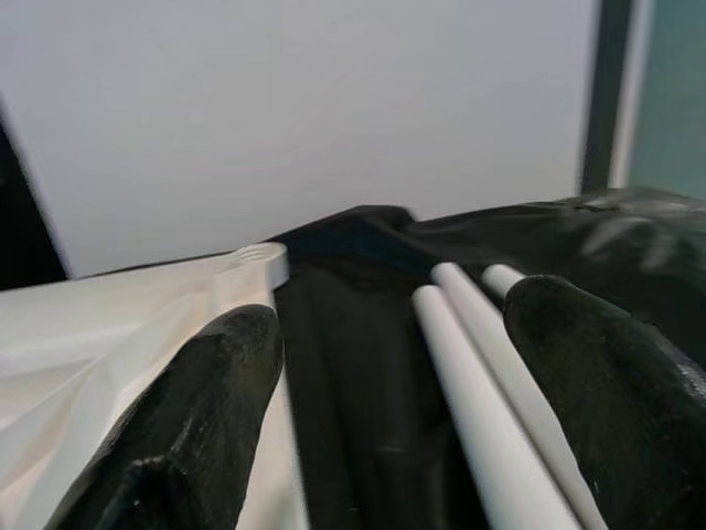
How far away from the viewer does point (x=9, y=510) sit? I need it in cm. Reply in plain English. The distance between the lens and point (x=9, y=510) is 22.2 centimeters.
Seen from the camera, which is farther off, point (x=569, y=508) or point (x=62, y=208)? Reply in plain English. Seen from the camera, of point (x=569, y=508) and point (x=62, y=208) the further one is point (x=62, y=208).
Which one is closer to the lens, point (x=15, y=422) or point (x=426, y=464), in this image? Reply in plain English. Of the two, point (x=15, y=422) and point (x=426, y=464), the one nearest the camera is point (x=426, y=464).
please estimate depth for point (x=271, y=330)
I need it in cm. Reply in plain English. The photo places point (x=271, y=330) at a depth of 9.8 centimeters.
Can you tell how far point (x=429, y=281) is from the camera? I need it in cm. Reply in plain English. Relative to the camera, point (x=429, y=281) sits at a depth of 43.4 centimeters.
How far is point (x=62, y=208) away from point (x=426, y=464)? I need it in cm. Reply in plain English. The actual distance between point (x=62, y=208) and point (x=426, y=464) is close to 56.1 centimeters.
